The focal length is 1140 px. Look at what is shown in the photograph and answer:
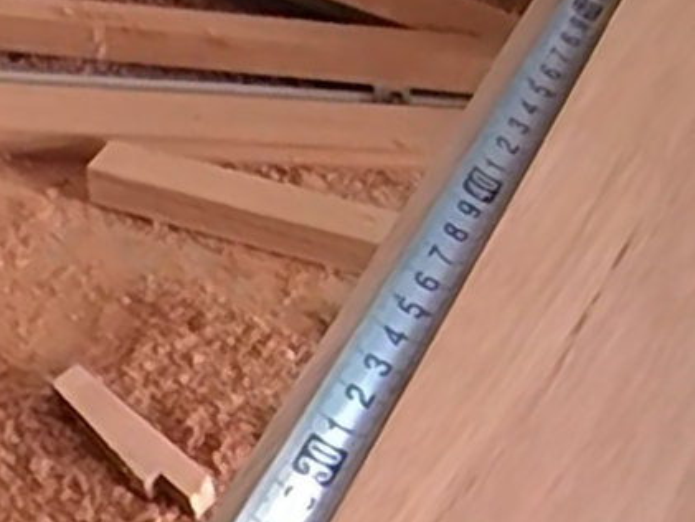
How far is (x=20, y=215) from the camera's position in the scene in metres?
1.495

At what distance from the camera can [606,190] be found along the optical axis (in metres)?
0.311

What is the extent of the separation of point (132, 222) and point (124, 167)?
0.237 ft

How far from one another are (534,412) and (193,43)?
1.473 meters

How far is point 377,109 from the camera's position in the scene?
1.591 meters

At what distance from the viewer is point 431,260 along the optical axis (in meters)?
0.287

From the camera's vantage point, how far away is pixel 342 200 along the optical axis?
4.915 ft

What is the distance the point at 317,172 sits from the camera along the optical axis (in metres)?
1.548

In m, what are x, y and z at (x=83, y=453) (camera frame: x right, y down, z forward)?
(-0.284, 0.207, 1.234)

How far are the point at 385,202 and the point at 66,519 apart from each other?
0.600 meters

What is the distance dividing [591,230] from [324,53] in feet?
4.553

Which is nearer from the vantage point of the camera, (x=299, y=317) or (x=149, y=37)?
(x=299, y=317)

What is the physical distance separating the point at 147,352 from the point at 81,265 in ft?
0.630

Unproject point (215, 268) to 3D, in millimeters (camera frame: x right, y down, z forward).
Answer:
(-169, 10, 1461)

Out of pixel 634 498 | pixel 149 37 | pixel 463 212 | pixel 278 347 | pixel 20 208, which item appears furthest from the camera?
pixel 149 37

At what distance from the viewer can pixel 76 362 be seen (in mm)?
1320

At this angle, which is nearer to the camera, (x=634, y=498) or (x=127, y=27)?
(x=634, y=498)

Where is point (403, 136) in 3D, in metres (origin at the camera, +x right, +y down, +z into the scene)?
(0.077, -0.171, 1.564)

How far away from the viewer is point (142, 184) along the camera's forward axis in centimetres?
149.5

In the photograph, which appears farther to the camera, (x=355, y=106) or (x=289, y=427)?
(x=355, y=106)

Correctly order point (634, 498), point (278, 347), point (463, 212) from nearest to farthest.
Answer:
1. point (634, 498)
2. point (463, 212)
3. point (278, 347)

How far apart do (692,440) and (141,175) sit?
1.302 m

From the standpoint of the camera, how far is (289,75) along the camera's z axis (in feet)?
5.406
